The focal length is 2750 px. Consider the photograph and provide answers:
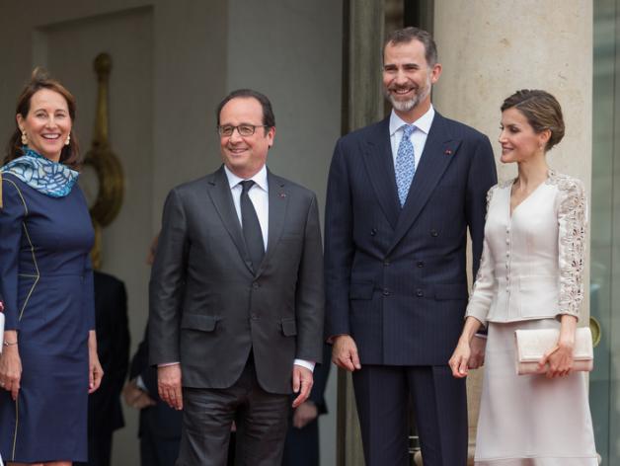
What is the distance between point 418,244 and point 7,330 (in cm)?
152

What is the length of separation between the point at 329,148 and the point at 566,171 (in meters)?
6.34

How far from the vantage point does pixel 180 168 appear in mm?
17375

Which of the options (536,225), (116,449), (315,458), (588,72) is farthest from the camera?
(116,449)

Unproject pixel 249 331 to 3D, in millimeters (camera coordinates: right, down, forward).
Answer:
(-215, 349, 9742)

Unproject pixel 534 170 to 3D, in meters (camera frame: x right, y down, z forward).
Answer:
(0.79, -0.22, 9.69)

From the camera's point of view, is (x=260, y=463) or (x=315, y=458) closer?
(x=260, y=463)

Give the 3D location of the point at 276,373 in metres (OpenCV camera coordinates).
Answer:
(-0.12, 0.50, 9.78)

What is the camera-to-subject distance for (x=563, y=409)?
9.48 m

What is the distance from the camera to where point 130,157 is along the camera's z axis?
61.4 feet

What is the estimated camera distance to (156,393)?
49.0ft

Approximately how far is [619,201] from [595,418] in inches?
42.0

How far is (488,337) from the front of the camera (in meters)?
9.73

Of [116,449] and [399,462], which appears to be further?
[116,449]

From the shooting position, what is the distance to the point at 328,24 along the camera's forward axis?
58.2ft

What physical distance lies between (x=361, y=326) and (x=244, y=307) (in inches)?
22.3

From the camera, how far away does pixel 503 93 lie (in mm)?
11531

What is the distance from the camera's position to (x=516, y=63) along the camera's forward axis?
37.8 ft

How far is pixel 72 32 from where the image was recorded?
19203mm

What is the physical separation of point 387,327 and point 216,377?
0.71 m

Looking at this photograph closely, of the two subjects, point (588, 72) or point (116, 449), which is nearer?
point (588, 72)

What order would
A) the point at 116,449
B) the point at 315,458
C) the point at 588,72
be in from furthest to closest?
1. the point at 116,449
2. the point at 315,458
3. the point at 588,72

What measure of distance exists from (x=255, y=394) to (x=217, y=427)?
0.19m
